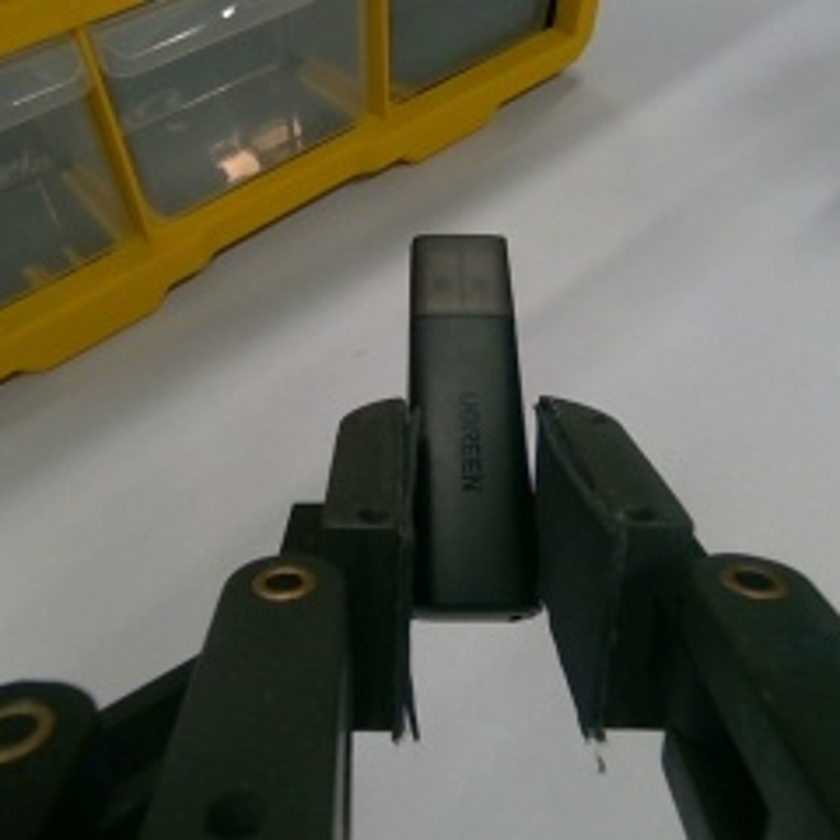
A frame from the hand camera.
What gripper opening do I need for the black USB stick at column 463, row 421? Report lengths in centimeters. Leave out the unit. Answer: 1.3
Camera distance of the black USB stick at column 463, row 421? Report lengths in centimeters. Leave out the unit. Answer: 9.6
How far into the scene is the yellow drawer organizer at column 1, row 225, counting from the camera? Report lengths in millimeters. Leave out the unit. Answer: 253
